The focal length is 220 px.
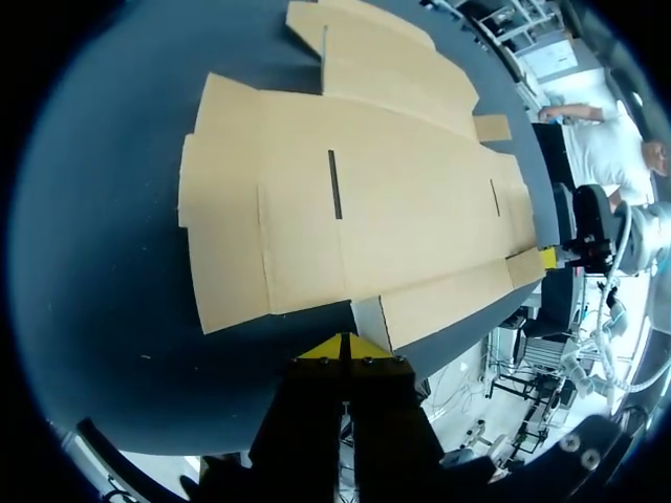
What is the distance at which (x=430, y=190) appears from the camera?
15.9cm

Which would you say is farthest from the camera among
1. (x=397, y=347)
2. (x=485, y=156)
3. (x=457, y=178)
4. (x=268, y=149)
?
(x=485, y=156)

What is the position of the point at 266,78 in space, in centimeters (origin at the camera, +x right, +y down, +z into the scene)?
(-5.4, -12.5, 10.7)

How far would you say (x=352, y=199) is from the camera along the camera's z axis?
131 mm

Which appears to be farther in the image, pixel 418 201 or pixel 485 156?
pixel 485 156

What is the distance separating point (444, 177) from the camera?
0.550 feet

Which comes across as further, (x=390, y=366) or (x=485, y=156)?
(x=485, y=156)

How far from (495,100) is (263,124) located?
1.435 ft

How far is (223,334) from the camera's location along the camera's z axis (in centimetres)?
9.8

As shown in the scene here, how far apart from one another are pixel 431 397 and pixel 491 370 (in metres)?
0.607

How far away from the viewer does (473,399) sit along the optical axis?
4.662 feet

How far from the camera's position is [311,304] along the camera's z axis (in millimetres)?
119

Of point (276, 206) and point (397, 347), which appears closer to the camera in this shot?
point (276, 206)

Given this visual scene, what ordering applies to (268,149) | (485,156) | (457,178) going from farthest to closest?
(485,156), (457,178), (268,149)

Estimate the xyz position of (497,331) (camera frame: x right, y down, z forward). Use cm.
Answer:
(110.7, 53.0, 126.3)

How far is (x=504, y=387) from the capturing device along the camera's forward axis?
135.1 cm

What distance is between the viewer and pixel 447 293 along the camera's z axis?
0.160m

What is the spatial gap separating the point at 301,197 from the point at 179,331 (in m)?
0.100

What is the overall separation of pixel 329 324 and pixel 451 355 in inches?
4.89

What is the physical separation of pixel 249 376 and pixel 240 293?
0.158ft

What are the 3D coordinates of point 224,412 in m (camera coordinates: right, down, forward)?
(-0.071, 0.092, 0.093)

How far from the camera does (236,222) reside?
99 millimetres

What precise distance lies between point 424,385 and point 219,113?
53.58 inches
